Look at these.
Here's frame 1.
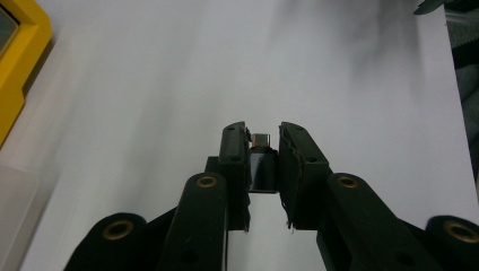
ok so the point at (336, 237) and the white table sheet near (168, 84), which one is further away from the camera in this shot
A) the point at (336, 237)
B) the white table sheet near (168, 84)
B

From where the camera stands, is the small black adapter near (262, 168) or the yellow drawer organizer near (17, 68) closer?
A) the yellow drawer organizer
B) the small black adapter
B

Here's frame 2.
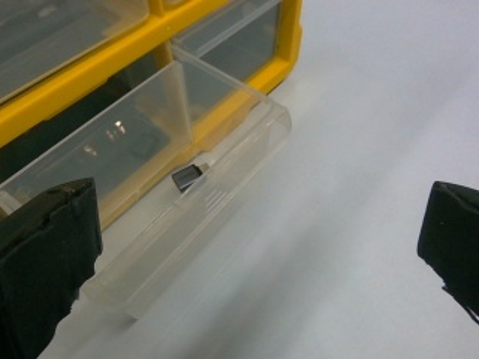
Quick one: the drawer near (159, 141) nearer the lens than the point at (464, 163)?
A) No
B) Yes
B

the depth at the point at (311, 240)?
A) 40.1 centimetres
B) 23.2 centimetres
B

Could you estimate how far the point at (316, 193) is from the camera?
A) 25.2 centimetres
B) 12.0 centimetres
A

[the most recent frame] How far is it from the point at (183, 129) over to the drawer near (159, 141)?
2.1 centimetres

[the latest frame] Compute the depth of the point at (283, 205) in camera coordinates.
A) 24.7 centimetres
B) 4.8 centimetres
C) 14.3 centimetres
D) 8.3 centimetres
A

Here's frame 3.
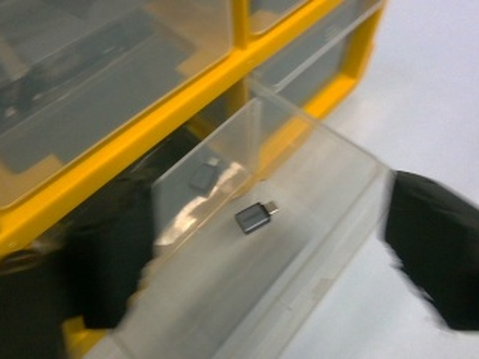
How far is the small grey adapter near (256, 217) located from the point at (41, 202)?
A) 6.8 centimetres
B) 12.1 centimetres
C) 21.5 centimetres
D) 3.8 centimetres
B

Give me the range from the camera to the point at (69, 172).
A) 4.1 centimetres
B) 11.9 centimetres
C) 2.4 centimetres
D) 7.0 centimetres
B

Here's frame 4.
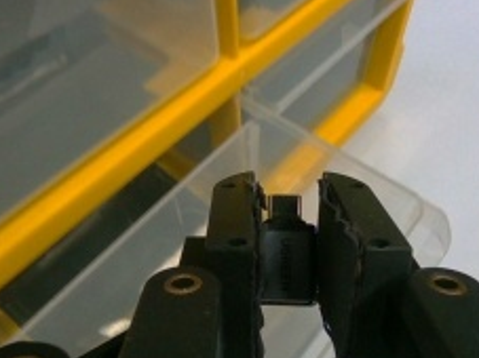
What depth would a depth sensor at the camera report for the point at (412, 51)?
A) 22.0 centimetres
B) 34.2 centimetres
B

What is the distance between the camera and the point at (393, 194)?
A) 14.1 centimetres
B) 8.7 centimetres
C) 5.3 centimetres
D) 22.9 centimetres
A

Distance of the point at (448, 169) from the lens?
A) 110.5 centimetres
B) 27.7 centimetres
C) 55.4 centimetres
B

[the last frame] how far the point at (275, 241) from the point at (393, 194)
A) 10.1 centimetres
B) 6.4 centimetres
B

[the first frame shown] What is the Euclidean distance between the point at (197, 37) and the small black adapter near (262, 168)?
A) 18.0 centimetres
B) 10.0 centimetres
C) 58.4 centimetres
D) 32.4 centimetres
A

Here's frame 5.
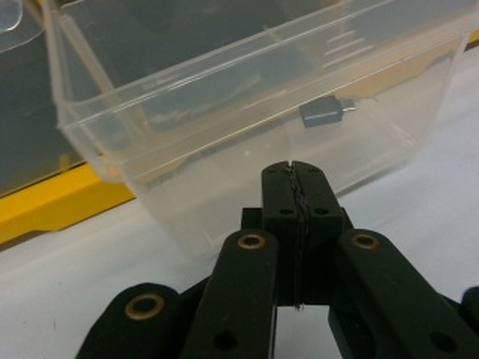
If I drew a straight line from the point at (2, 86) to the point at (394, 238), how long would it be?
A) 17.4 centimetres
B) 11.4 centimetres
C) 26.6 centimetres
A

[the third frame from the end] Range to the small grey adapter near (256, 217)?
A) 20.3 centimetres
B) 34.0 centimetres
A

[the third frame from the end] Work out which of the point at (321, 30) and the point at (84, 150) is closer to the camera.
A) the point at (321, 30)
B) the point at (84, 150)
B

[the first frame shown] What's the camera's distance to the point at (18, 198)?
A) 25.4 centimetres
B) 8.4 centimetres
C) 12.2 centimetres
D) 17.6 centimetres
D

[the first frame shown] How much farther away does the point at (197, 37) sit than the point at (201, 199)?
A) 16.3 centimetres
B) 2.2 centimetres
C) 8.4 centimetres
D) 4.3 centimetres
A

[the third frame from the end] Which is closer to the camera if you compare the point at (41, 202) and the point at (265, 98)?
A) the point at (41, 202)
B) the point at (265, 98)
A

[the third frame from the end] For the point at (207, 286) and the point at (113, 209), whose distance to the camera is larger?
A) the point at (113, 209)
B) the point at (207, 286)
B

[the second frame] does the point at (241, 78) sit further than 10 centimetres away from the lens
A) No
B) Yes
B

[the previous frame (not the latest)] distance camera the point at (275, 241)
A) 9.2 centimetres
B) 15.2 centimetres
A

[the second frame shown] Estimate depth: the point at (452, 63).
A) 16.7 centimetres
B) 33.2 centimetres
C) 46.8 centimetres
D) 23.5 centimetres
B

